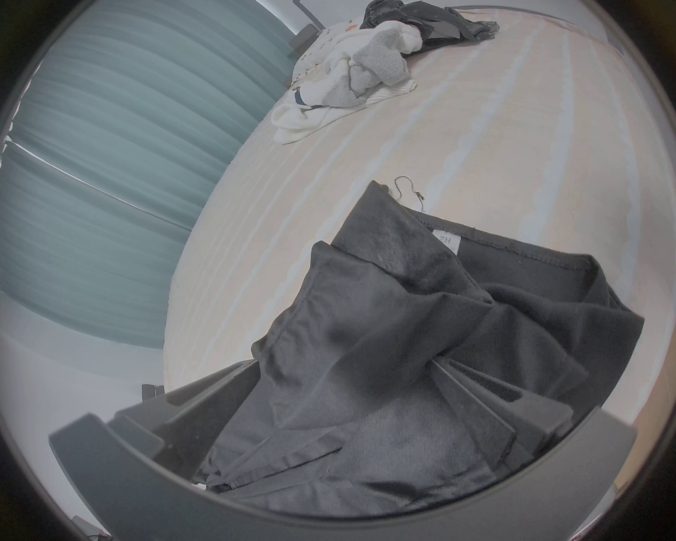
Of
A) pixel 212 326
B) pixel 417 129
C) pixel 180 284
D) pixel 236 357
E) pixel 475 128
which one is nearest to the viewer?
pixel 475 128

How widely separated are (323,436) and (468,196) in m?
0.22

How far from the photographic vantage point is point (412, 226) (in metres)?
0.12

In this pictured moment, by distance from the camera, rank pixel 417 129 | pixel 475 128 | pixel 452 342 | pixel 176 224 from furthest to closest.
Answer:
pixel 176 224 > pixel 417 129 > pixel 475 128 > pixel 452 342

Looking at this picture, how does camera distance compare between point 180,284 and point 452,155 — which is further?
point 180,284

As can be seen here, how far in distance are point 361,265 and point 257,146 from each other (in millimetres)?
685

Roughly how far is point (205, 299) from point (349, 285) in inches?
15.76

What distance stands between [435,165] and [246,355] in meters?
0.30

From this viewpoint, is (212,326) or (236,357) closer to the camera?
(236,357)

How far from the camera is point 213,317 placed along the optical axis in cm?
31.2

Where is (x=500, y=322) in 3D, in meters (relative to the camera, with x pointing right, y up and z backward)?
(0.088, -0.028, -0.076)

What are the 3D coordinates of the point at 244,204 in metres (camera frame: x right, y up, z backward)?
(-0.220, 0.157, -0.388)

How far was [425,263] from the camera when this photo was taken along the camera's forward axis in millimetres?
114

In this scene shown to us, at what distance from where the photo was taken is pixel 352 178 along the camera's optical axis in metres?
0.19

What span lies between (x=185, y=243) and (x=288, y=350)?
1673 mm

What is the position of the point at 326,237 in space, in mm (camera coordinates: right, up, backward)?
(-12, 34, -185)

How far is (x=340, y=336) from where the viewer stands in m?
0.14

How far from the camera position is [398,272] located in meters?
0.12

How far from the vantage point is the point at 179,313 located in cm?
56.4

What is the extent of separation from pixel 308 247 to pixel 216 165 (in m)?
1.44

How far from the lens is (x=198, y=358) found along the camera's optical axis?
0.32 meters

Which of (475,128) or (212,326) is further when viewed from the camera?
(212,326)

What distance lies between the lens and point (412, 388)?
0.309ft
